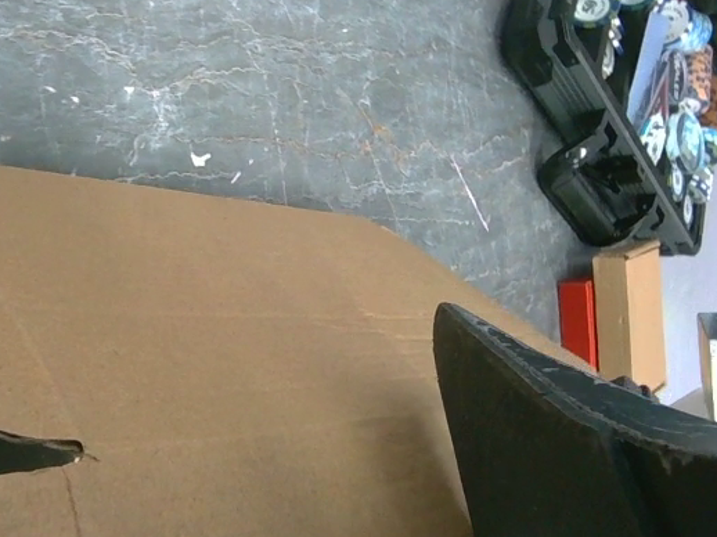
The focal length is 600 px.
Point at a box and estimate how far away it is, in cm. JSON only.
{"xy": [626, 266], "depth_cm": 48.2}
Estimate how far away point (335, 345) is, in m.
0.180
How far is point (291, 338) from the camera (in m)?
0.174
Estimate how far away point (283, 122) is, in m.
0.325
